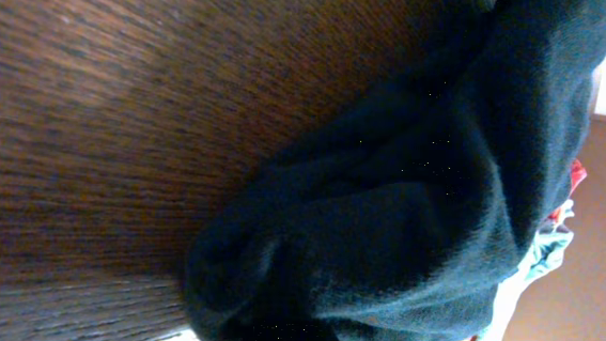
[request] Calculate the distance from pixel (149, 140) to pixel (192, 280).
Options: 1.8 centimeters | 3.2 centimeters
[reply] 3.2 centimeters
[request] I'm trying to figure out if pixel (455, 84) or pixel (253, 8) is closer to the camera. Which?
Options: pixel (253, 8) | pixel (455, 84)
[reply] pixel (253, 8)
[request] Which one's further back, pixel (345, 27) or pixel (407, 64)?
Options: pixel (345, 27) | pixel (407, 64)
[reply] pixel (407, 64)
